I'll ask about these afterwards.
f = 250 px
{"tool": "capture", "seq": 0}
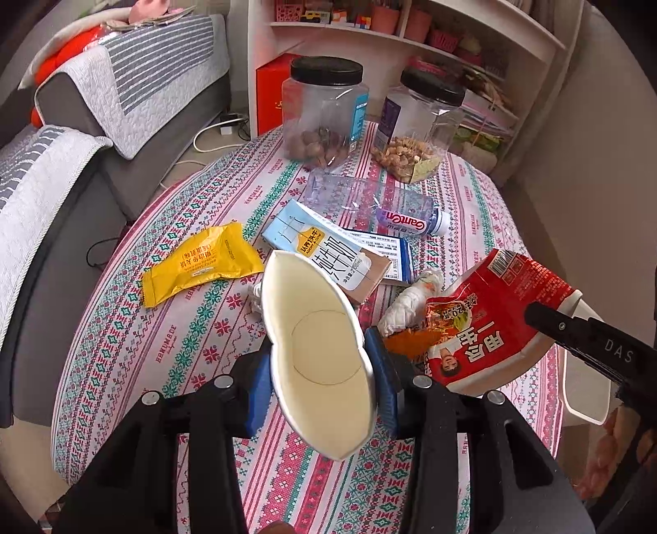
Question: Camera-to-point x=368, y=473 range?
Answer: 0.165m

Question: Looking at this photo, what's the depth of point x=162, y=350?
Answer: 0.200m

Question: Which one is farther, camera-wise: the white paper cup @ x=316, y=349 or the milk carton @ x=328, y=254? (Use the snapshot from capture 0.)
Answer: the milk carton

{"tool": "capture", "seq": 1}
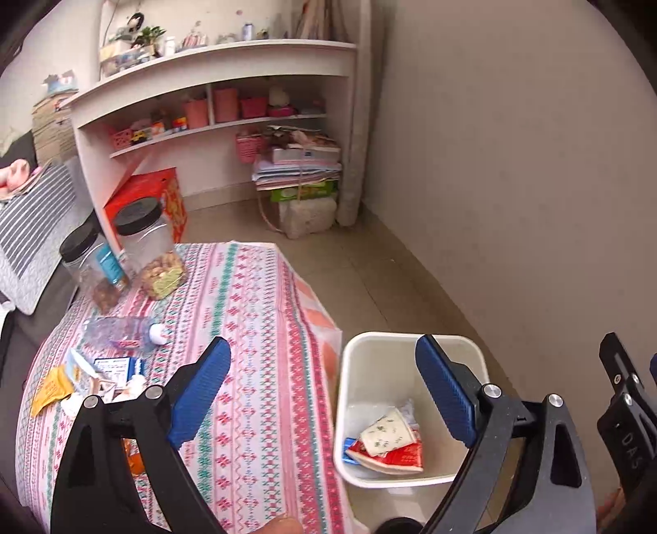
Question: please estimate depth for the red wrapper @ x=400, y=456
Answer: 0.353m

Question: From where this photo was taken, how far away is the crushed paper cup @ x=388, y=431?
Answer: 0.372m

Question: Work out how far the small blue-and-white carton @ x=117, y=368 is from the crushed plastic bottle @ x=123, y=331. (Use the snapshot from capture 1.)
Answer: 0.060m

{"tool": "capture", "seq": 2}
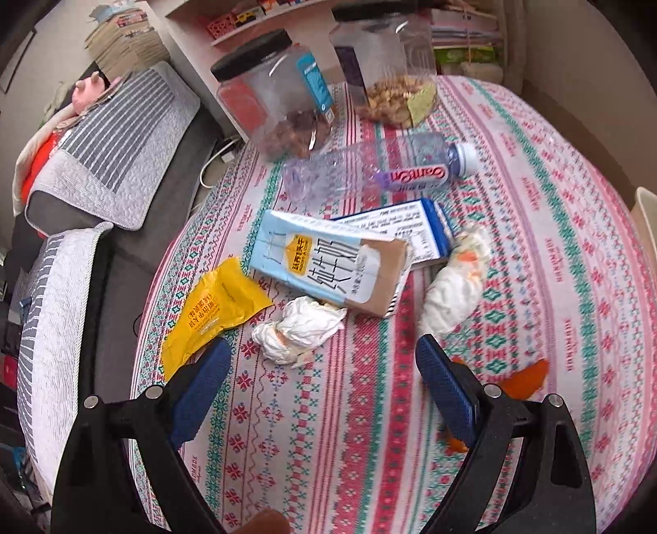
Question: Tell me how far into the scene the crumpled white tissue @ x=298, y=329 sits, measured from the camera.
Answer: 0.155m

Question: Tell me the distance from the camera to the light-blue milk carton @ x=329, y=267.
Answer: 0.167m

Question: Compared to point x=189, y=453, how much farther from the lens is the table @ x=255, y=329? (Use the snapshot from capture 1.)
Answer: 0.143m

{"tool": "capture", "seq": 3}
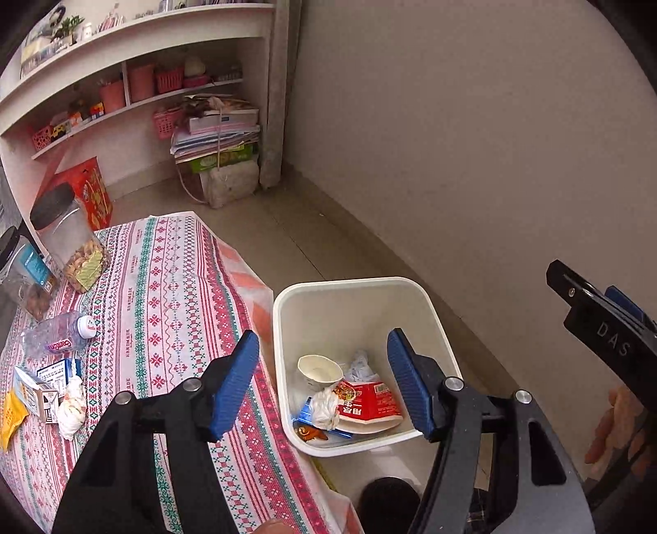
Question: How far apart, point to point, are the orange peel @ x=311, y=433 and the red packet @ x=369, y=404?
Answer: 0.117m

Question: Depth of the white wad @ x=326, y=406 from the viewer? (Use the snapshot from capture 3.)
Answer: 0.397m

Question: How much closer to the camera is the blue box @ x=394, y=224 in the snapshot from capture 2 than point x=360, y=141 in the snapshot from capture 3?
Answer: 0.427m

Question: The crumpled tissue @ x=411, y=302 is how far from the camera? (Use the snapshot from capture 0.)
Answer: 0.220m

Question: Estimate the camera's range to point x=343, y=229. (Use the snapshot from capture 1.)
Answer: 1.033m

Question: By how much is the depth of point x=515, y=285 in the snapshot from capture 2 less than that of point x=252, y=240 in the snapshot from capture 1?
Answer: 0.825m

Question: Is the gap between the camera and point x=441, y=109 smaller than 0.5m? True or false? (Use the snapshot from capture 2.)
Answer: true

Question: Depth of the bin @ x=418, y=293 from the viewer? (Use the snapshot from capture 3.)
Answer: 0.356m

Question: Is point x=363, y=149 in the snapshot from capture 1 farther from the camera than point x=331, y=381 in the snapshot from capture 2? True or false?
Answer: true

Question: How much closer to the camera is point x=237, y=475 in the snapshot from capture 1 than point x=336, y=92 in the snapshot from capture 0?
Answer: 0.040m

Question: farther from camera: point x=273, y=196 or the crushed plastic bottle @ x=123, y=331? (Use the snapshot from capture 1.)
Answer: point x=273, y=196

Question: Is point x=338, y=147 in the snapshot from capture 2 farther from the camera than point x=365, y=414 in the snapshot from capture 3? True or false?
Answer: false

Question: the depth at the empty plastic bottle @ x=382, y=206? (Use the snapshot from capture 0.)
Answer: 0.271m

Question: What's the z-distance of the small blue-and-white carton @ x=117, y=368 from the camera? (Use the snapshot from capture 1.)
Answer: 0.267m

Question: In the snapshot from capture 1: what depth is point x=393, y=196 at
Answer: 0.844m

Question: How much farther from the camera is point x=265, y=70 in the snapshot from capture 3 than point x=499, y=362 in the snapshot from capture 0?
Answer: 0.471m

